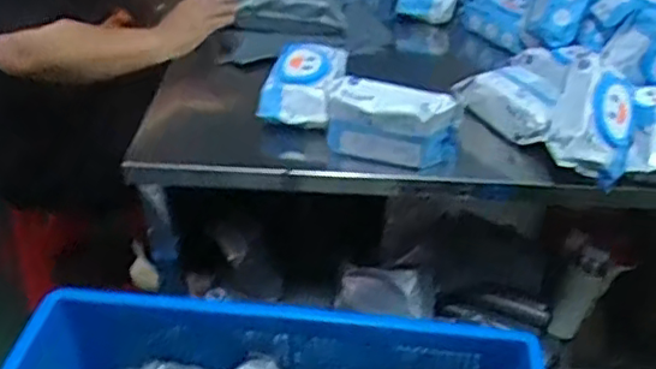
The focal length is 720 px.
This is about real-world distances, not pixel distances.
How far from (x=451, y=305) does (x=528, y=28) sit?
50.8cm

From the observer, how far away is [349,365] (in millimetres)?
1152

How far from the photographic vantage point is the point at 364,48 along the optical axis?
127.9 cm

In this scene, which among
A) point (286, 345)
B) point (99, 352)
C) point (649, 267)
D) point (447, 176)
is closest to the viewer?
point (447, 176)

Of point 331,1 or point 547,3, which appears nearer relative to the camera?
point 547,3

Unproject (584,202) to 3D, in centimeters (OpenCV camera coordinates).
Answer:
(38.2, 2.7, 105.5)

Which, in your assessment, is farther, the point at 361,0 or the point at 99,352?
the point at 361,0

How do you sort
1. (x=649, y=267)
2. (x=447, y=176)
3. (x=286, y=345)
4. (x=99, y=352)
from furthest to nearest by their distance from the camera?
(x=649, y=267) → (x=99, y=352) → (x=286, y=345) → (x=447, y=176)

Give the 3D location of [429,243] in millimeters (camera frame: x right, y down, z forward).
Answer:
(190, 110, 1338)

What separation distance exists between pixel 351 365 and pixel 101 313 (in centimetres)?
41.1

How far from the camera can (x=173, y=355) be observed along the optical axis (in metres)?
1.20

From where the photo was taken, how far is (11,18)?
1.17 metres

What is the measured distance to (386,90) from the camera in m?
0.99

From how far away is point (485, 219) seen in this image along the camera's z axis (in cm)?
133.5

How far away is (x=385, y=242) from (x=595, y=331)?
1.950 feet

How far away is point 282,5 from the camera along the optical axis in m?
1.21

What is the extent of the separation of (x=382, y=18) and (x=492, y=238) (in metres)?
0.50

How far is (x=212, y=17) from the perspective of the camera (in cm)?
117.2

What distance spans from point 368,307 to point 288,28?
498 mm

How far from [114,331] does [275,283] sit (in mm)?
282

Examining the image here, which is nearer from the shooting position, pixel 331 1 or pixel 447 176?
pixel 447 176

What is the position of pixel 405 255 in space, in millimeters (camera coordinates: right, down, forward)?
(148, 135, 1364)

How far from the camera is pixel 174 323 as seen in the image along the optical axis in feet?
3.79
